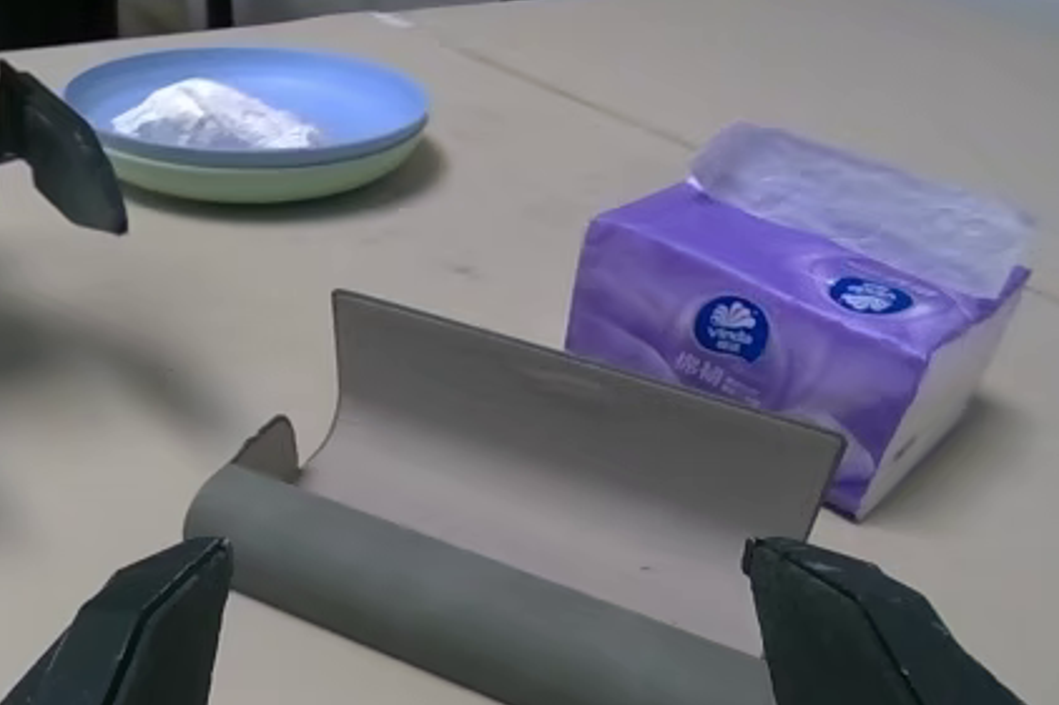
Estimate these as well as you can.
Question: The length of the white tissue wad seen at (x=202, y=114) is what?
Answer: Around 0.082 metres, longest side.

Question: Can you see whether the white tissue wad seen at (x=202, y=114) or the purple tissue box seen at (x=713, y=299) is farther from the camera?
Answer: The white tissue wad lies farther out.

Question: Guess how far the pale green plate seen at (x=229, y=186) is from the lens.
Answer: Its depth is about 0.463 metres.

